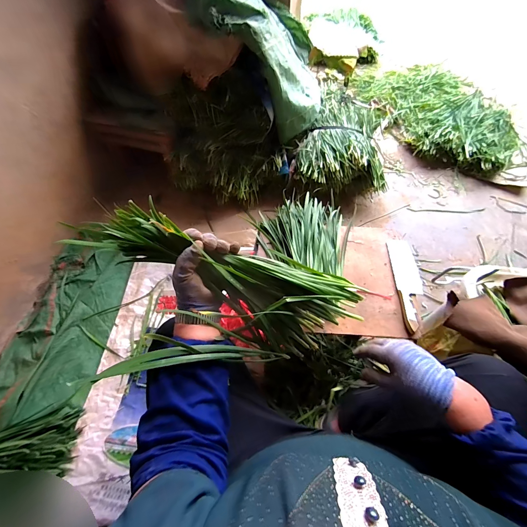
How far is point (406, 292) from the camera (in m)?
0.734
